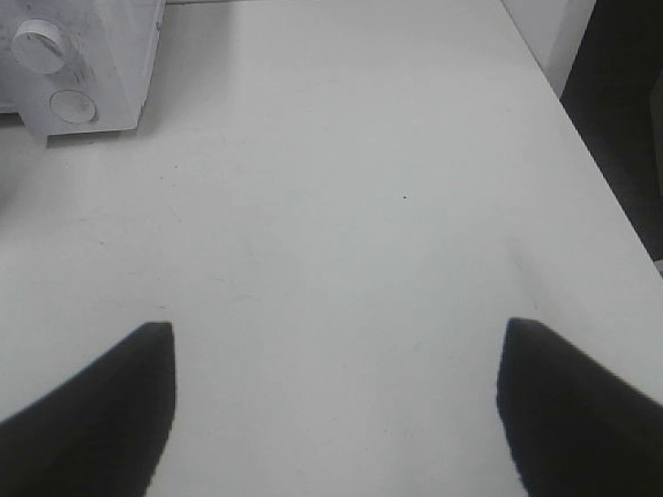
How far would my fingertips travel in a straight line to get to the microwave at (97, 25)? The microwave at (97, 25) is 40.2 centimeters away.
